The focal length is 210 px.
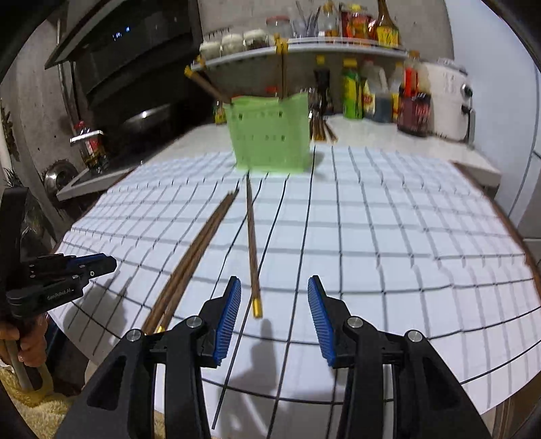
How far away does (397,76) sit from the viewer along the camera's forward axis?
493 mm

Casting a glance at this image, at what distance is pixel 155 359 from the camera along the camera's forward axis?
0.06 meters

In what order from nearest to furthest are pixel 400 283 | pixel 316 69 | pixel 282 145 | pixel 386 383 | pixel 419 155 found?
1. pixel 386 383
2. pixel 400 283
3. pixel 282 145
4. pixel 419 155
5. pixel 316 69

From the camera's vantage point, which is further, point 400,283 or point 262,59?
point 262,59

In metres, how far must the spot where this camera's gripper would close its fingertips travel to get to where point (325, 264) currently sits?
0.09

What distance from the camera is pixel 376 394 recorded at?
4.0 centimetres

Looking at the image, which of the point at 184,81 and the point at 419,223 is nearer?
the point at 419,223

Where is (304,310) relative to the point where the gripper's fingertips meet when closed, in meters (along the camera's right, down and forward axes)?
(0.025, 0.031, 0.037)

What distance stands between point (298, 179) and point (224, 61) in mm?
606

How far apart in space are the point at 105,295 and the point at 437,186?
537 mm

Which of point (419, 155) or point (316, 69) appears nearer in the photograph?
point (419, 155)

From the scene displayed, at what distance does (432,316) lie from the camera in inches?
5.17

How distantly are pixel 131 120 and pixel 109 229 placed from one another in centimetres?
81.0

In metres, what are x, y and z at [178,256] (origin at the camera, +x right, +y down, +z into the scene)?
(-0.115, 0.031, 0.233)

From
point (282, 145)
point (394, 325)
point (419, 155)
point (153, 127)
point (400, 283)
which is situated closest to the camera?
point (394, 325)

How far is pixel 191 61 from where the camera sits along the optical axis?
62.7cm

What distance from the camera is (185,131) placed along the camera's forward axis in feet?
2.70

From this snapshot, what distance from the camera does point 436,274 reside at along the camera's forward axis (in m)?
0.16

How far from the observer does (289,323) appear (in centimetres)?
15.9

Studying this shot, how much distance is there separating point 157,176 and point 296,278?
0.44m

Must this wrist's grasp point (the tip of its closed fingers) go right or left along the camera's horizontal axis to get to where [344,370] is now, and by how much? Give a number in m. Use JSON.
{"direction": "right", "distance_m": 0.051}

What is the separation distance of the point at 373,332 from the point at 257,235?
7.42 inches

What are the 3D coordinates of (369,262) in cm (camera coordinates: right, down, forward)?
(9.6, 3.2, 19.1)

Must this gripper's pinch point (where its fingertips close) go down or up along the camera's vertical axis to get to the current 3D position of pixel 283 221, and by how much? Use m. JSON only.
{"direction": "up", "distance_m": 0.048}

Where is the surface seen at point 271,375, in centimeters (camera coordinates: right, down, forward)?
(-0.1, 10.7, 12.8)

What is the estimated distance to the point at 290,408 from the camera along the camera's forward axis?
10.6 cm

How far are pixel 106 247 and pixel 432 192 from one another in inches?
21.52
